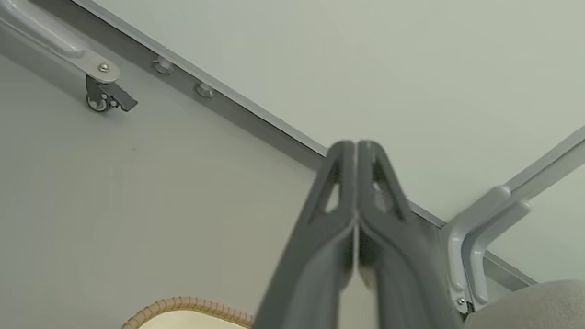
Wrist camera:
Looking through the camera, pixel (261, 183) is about 83.7 centimetres away.
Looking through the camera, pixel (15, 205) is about 57.5 centimetres away.
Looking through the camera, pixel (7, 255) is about 53.8 centimetres away.
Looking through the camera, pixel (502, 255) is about 101.2 centimetres away.
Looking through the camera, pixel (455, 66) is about 73.0 centimetres away.
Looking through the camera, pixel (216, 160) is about 80.8 centimetres away.
